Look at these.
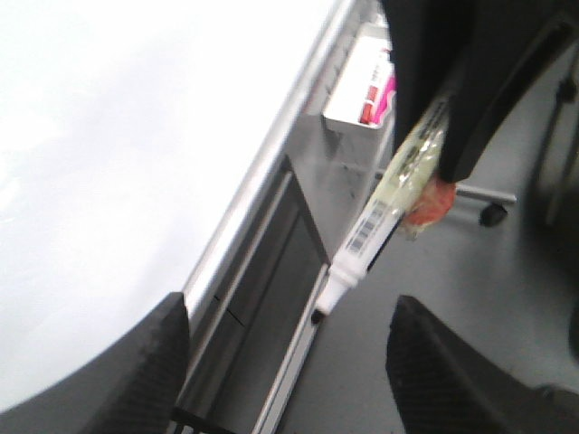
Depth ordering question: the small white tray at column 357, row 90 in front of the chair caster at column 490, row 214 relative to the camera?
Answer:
yes
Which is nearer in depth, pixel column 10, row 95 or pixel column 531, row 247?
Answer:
pixel column 10, row 95
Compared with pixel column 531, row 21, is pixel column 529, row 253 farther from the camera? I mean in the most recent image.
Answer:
yes
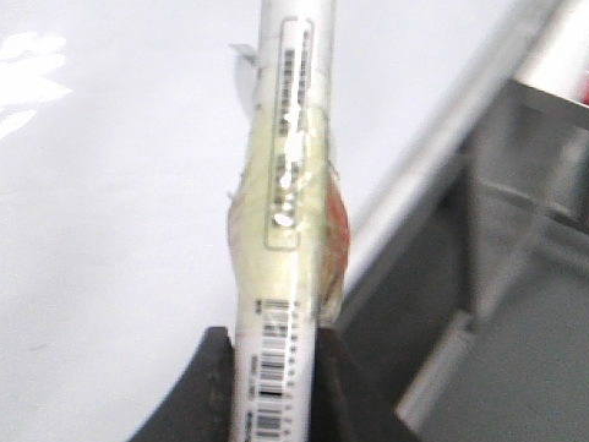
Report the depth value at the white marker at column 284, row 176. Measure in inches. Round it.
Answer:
4
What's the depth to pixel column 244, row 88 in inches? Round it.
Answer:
11
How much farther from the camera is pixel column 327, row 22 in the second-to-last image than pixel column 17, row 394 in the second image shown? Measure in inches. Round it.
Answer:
11
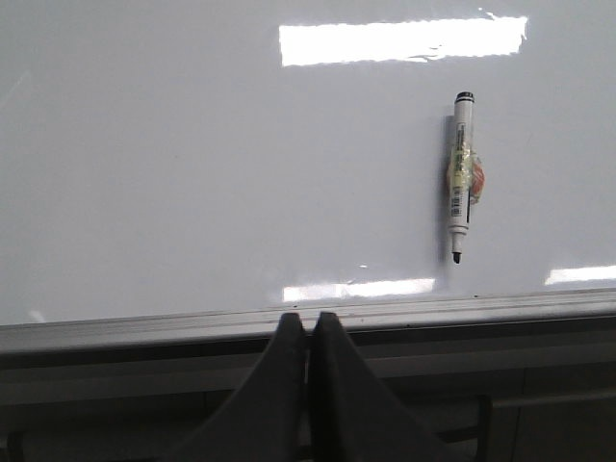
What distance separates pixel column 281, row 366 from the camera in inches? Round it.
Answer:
3
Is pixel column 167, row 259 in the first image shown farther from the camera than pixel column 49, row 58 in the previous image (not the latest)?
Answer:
yes
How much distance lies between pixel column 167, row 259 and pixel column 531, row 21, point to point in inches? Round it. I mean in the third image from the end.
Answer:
12
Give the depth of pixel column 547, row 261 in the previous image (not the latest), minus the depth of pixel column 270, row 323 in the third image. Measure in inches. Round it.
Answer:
35
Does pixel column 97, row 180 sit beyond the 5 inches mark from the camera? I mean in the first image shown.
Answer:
yes
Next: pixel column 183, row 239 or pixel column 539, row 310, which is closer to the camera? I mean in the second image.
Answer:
pixel column 183, row 239
